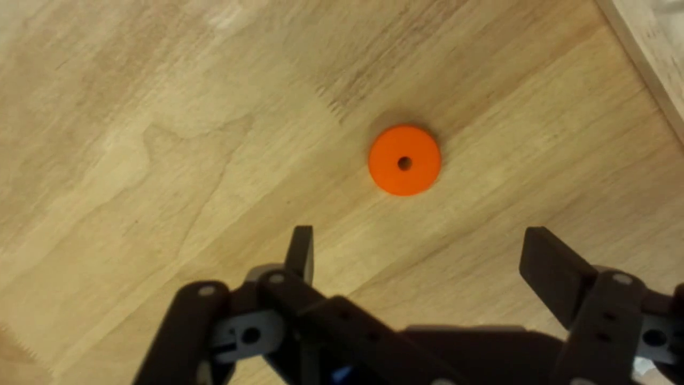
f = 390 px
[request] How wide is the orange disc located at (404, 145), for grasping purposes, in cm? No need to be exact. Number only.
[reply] 4
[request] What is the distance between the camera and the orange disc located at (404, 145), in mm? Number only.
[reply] 194
